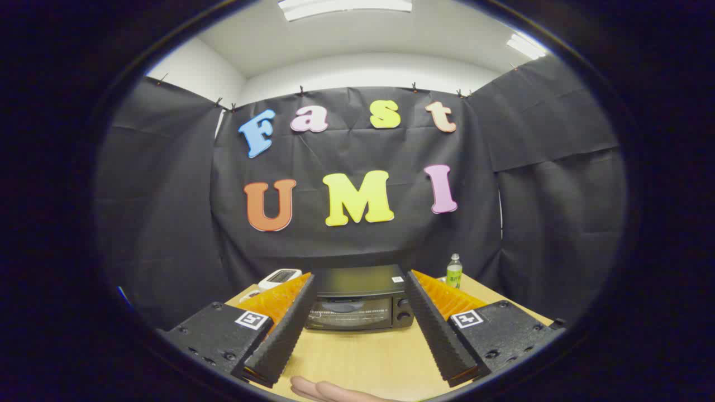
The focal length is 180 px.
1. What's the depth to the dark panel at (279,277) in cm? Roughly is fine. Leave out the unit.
59
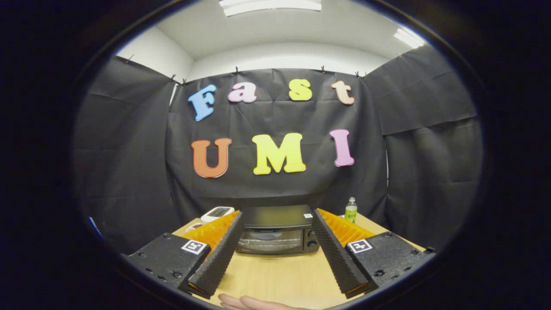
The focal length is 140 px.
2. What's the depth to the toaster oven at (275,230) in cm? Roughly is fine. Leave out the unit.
41
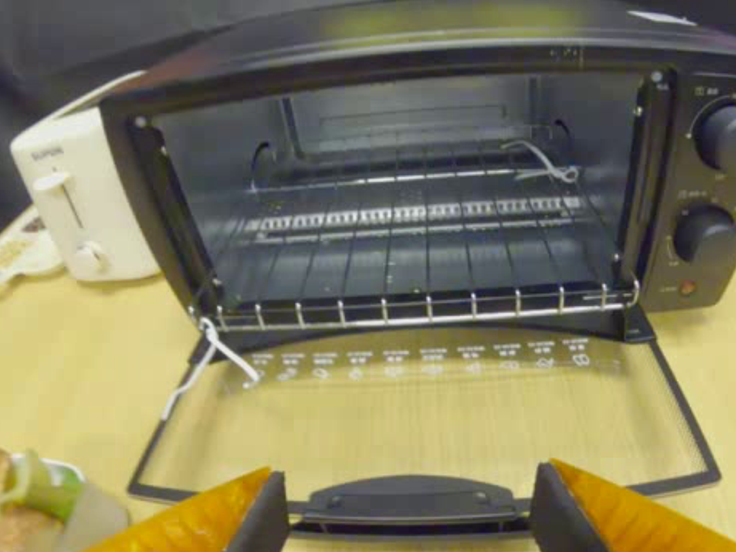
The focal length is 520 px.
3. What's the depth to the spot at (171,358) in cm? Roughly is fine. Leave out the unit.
34
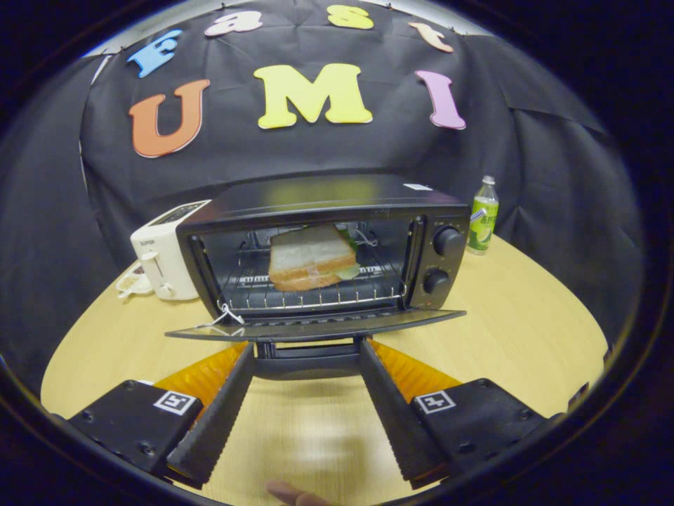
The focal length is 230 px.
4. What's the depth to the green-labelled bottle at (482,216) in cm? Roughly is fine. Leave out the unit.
43
